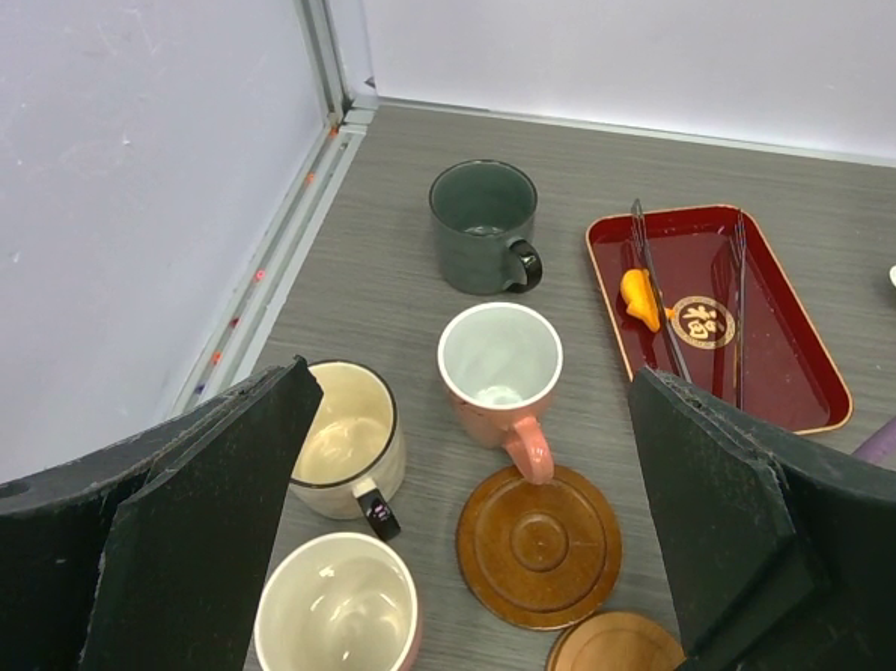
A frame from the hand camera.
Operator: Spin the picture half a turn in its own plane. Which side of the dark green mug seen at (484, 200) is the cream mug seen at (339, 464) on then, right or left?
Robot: Right
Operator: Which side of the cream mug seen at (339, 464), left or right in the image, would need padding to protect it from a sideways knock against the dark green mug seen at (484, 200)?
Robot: Right
